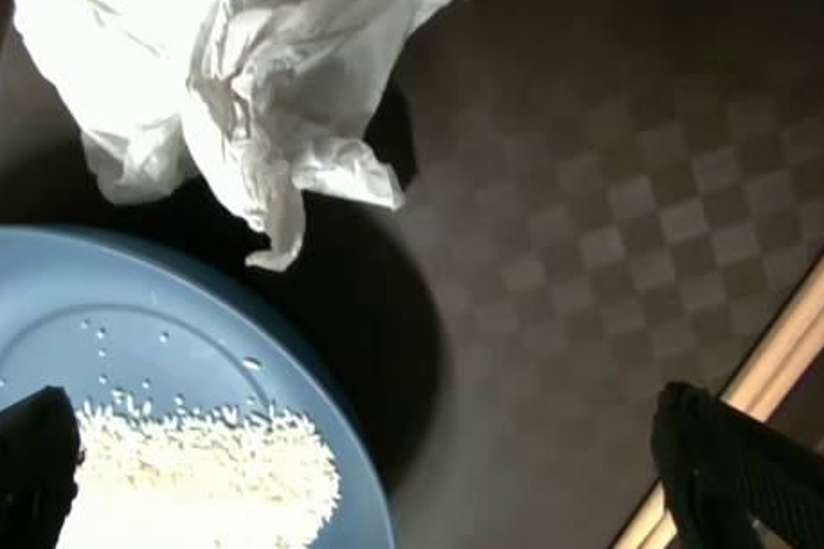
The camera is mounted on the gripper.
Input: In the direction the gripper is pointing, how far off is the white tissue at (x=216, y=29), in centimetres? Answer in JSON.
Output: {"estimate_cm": 8.3}
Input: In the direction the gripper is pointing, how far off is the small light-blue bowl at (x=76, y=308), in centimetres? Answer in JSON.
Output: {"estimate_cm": 10.2}
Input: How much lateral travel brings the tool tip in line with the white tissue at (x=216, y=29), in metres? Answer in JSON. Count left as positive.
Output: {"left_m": 0.035}
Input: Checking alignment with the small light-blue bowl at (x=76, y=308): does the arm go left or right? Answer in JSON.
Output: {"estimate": "left"}
